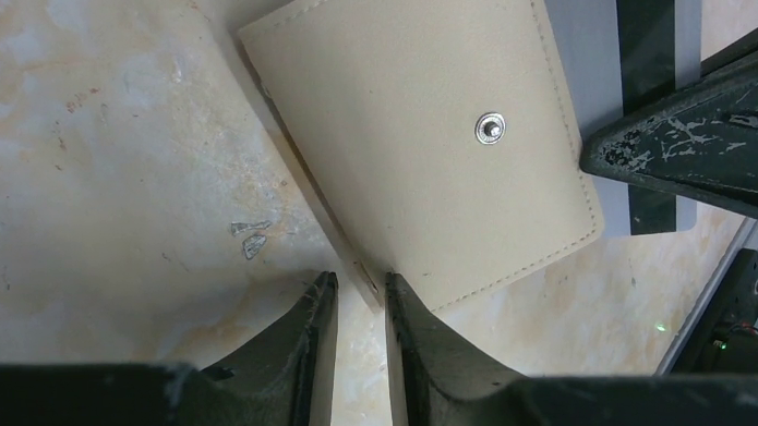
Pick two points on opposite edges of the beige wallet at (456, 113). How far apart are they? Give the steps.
Real size ≈ 7.7 cm
Edge pixels: (316, 184), (560, 62)
Apparent size = √((560 - 316)² + (184 - 62)²) = 273 px
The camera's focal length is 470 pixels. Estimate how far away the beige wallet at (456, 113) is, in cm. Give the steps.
Depth = focal length × real size / apparent size = 470 × 7.7 / 273 = 13.3 cm
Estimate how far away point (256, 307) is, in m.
0.14
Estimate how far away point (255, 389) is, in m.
0.06
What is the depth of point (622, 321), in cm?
28.1
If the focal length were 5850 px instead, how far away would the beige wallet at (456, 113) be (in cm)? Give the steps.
Depth = focal length × real size / apparent size = 5850 × 7.7 / 273 = 165.0 cm
